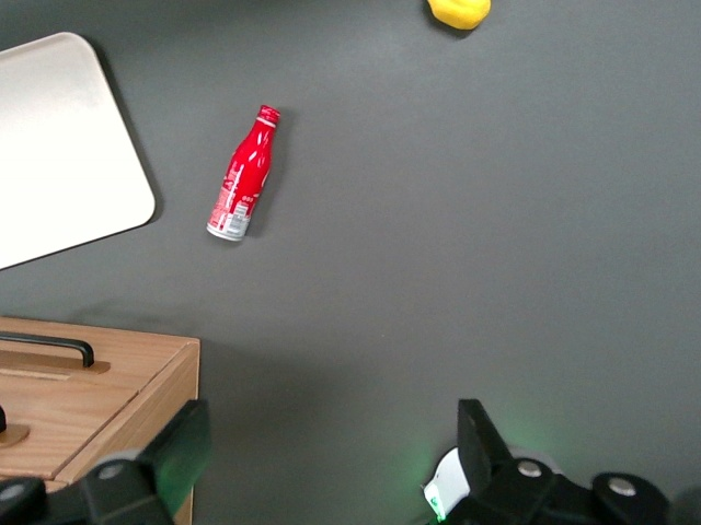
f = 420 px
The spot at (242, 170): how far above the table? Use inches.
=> 1.6
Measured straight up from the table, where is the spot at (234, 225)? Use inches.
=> 1.4
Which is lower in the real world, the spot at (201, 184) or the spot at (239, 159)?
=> spot at (201, 184)
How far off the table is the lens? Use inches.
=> 24.4
